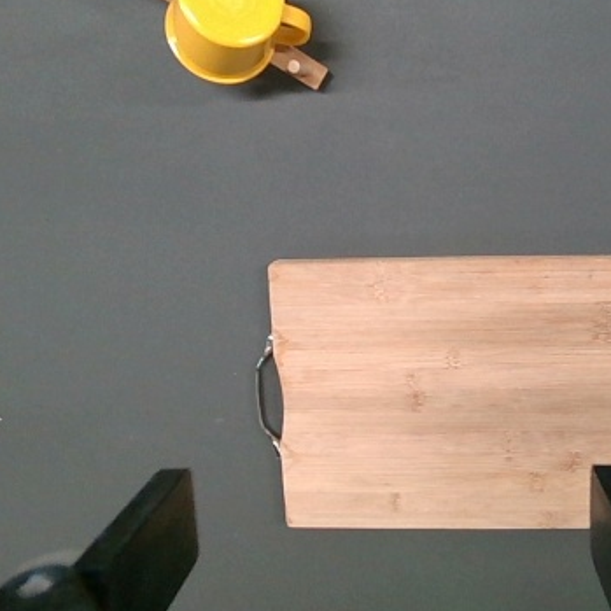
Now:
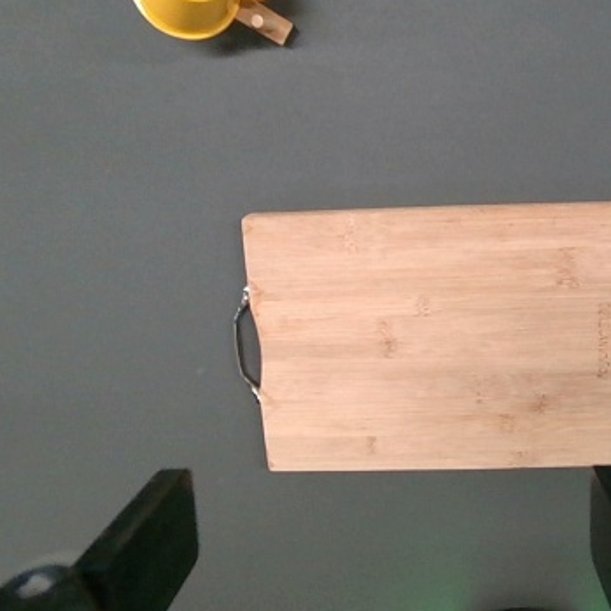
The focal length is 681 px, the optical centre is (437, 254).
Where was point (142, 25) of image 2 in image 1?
[174, 67]
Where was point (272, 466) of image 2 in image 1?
[290, 522]
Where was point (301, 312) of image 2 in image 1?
[327, 362]
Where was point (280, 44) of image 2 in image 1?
[315, 89]
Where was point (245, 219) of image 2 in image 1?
[272, 266]
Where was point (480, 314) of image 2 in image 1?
[512, 368]
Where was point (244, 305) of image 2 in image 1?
[267, 354]
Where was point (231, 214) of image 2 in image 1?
[258, 260]
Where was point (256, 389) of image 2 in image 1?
[277, 441]
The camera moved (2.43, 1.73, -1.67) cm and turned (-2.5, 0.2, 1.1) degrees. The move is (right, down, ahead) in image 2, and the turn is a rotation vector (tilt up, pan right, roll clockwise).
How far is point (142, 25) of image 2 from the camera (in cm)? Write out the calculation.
Same point in image 1: (174, 67)
Lens distortion: small
With the camera's turn undone = (174, 67) rotated by (2.5, -0.2, -1.1) degrees = (164, 40)
Parallax in x = 164 - 142 = 22 px
Pixels from centre = 164 - 437 = -273 px
Depth = (focal length · move right - pixels from centre · move ahead) / parallax = (681 · 2.43 - (-273) · (-1.67)) / 22 = (1654.83 - 455.91) / 22 = 1198.92 / 22 = 54.5 cm
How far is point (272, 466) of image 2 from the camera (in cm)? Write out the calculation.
Same point in image 1: (290, 522)
Lens distortion: small
With the camera's turn undone = (290, 522) rotated by (2.5, -0.2, -1.1) degrees = (295, 491)
Parallax in y = 491 - 466 = 25 px
Pixels from centre = 491 - 254 = 237 px
Depth = (focal length · move down - pixels from centre · move ahead) / parallax = (681 · 1.73 - 237 · (-1.67)) / 25 = (1178.13 - (-395.79)) / 25 = 1573.92 / 25 = 63.0 cm
